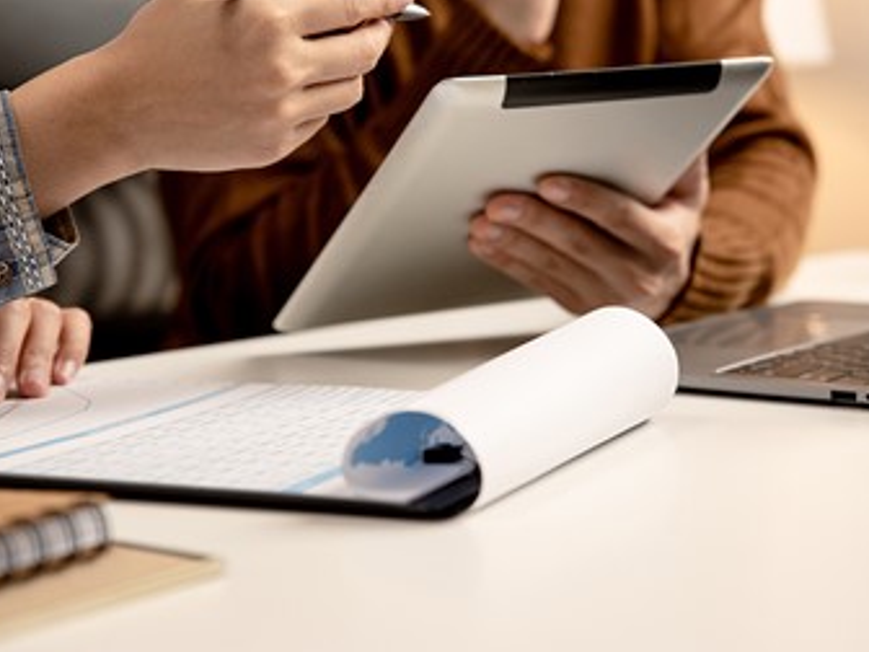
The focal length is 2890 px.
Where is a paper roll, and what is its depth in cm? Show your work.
Pixel: (521, 410)
Edge pixels: (347, 479), (673, 347)
Size in the image = √((673 − 347)² + (479 − 347)²) = 352 px
Real size ≈ 16.5 cm
Depth = focal length × real size / size in the image = 2890 × 16.5 / 352 = 135.5 cm
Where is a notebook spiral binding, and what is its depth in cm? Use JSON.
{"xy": [32, 547], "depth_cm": 114.8}
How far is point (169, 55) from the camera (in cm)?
144.6
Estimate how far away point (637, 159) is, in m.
1.741
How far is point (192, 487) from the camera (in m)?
1.320
